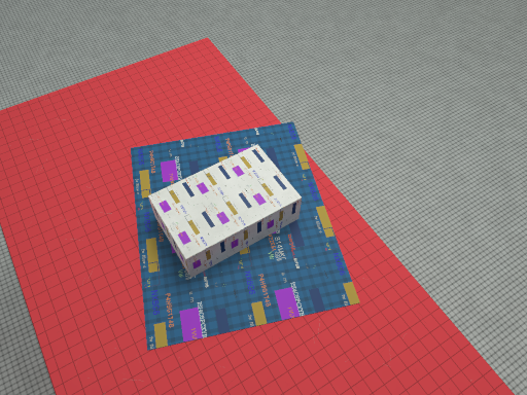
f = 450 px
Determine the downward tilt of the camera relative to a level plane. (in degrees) 55
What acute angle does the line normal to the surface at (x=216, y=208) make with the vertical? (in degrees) 0
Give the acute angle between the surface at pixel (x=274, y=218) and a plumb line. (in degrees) 1
